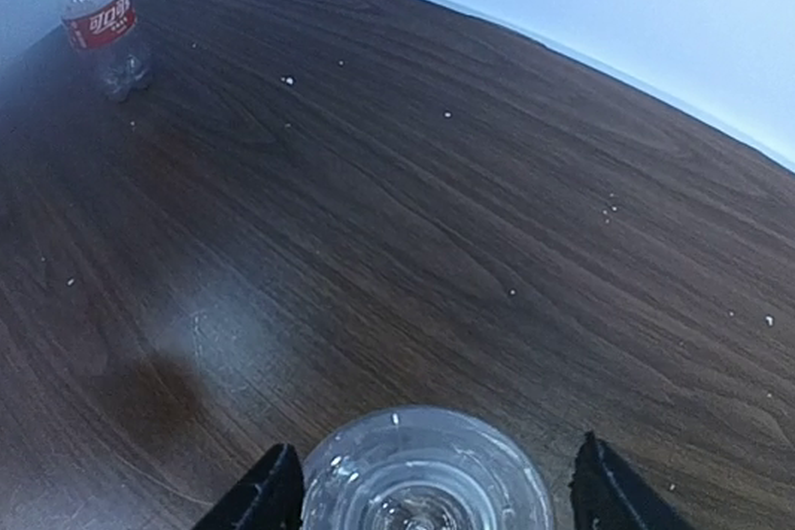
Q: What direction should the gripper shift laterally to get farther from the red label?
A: right
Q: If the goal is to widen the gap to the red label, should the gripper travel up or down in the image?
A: down
